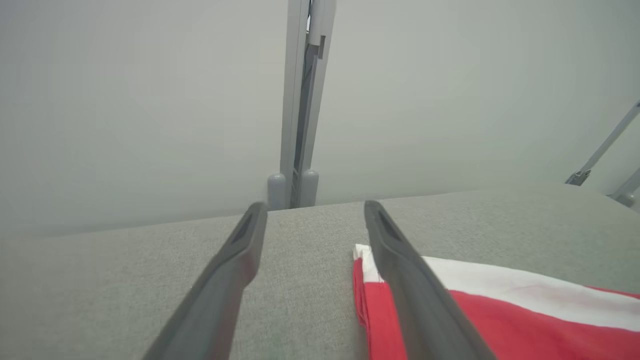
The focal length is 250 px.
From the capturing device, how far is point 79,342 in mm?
136

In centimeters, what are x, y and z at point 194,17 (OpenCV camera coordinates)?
(-16.3, -20.6, 32.4)

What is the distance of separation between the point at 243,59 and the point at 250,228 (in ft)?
1.169

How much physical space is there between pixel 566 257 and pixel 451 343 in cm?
30.9

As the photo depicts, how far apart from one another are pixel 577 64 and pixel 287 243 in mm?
784

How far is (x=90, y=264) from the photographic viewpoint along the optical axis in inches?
7.26

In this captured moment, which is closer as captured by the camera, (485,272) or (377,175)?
(485,272)

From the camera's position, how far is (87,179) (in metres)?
0.414

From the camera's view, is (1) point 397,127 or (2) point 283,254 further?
(1) point 397,127

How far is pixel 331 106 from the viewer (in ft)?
1.547

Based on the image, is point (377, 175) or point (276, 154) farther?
point (377, 175)

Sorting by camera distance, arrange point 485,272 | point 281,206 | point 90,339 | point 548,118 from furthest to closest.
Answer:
point 548,118 → point 281,206 → point 485,272 → point 90,339

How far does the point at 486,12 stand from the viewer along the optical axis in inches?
16.93

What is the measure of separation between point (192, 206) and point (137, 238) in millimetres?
314

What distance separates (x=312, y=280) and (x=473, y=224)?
0.201m

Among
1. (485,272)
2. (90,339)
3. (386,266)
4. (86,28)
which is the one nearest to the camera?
(386,266)

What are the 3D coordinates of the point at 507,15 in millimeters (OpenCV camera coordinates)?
(352, -291, 442)

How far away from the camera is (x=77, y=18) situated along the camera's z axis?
0.288 m

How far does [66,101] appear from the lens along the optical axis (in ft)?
1.107

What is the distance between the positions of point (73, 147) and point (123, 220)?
6.80 inches

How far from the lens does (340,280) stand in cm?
19.5

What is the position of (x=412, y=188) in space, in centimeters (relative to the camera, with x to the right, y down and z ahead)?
(25.8, 4.5, 67.7)

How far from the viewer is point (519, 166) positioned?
0.731 meters
